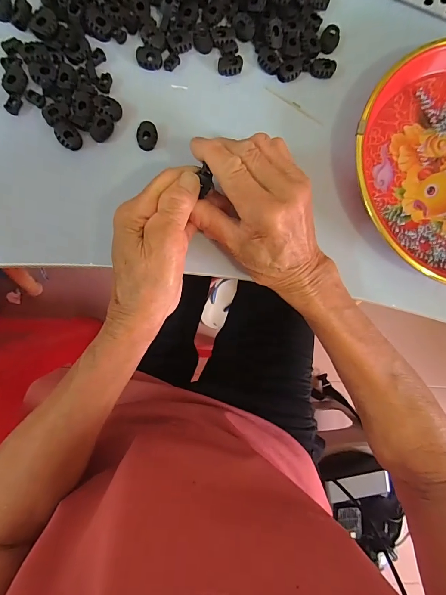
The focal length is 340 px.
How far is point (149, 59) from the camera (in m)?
0.282
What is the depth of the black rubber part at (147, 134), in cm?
28.7
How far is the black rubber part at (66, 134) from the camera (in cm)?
27.6
